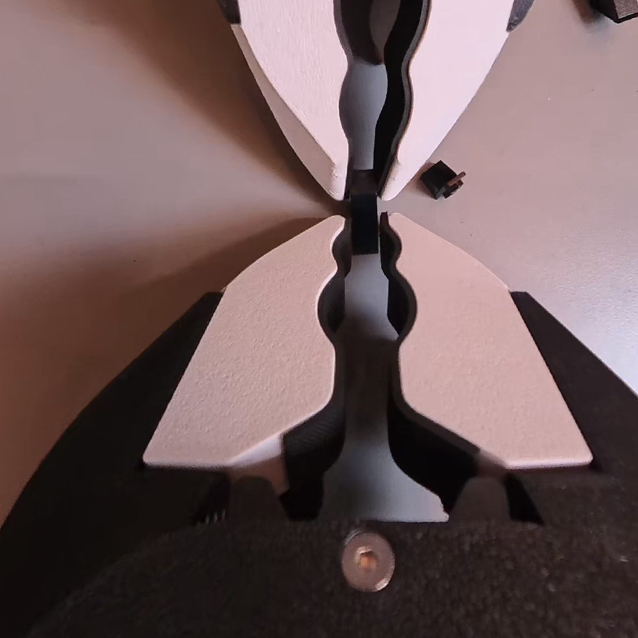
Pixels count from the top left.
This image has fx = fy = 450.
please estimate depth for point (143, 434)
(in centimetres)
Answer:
roughly 7.4 centimetres
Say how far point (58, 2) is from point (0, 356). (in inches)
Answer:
roughly 4.6 inches
